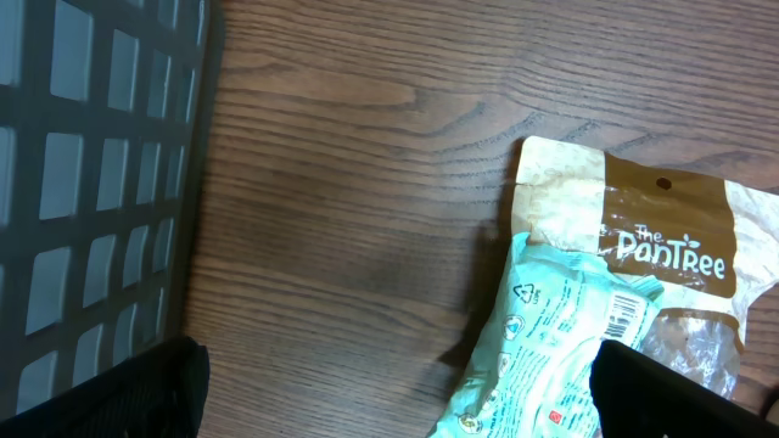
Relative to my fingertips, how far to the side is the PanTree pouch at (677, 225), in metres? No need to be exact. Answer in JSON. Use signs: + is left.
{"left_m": -0.14}
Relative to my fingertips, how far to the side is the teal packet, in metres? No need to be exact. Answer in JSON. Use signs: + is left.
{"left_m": -0.08}
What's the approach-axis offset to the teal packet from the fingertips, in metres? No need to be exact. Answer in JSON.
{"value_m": 0.07}
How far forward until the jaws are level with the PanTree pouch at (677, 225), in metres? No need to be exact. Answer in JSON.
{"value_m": 0.10}
